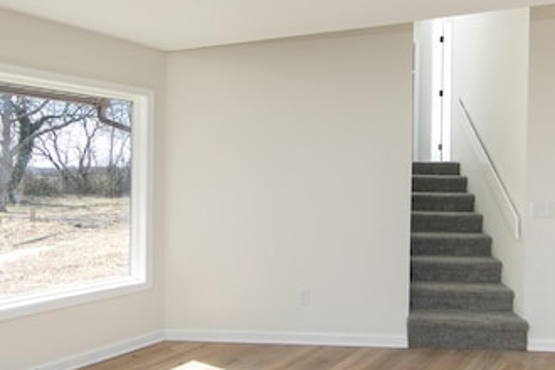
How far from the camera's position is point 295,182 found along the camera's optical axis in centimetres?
352

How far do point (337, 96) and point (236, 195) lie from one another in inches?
45.3

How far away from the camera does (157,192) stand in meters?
3.61

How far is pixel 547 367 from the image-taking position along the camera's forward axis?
3.01m

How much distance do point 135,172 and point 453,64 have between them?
4214 mm

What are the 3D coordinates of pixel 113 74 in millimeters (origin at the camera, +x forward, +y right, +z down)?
(3283, -1213, -819)

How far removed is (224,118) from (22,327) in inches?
79.8

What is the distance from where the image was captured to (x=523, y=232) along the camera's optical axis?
3382 millimetres

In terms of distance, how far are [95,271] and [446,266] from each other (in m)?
2.97

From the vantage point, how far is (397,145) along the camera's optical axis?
3.41 meters

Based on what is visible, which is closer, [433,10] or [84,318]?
[433,10]

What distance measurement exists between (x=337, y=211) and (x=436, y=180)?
1.96 meters

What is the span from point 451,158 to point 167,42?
12.8 ft

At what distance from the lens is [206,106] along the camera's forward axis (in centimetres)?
360

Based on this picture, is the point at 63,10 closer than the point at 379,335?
Yes

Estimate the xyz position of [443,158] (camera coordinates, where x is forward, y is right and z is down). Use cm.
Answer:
(584, 228, -36)

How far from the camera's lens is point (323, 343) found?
3.48m

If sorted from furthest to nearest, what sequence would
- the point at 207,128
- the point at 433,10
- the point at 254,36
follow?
the point at 207,128 > the point at 254,36 > the point at 433,10

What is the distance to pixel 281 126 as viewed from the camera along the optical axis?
3.53m

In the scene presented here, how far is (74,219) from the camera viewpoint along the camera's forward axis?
10.8 feet

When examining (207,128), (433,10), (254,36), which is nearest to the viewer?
(433,10)

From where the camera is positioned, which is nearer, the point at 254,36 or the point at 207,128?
the point at 254,36

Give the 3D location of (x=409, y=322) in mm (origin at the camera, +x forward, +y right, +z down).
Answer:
(3409, 1057, 1092)
